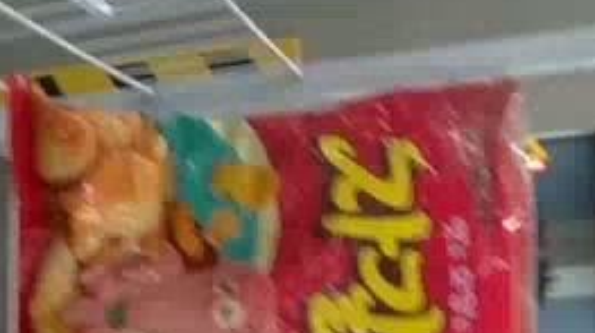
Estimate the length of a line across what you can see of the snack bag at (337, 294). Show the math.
Physical size ≈ 20.6 cm
Opposite edges: (22, 303), (533, 289)
Size in pixels = √((533 − 22)² + (303 − 289)²) = 511 px
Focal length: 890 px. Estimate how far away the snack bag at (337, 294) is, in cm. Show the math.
Distance = focal length × physical size / size in pixels = 890 × 20.6 / 511 = 35.9 cm
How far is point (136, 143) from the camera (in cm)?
36.4
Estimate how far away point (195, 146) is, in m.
0.369
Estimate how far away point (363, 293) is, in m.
0.336
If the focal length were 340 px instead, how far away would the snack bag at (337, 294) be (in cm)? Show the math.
Distance = focal length × physical size / size in pixels = 340 × 20.6 / 511 = 13.7 cm
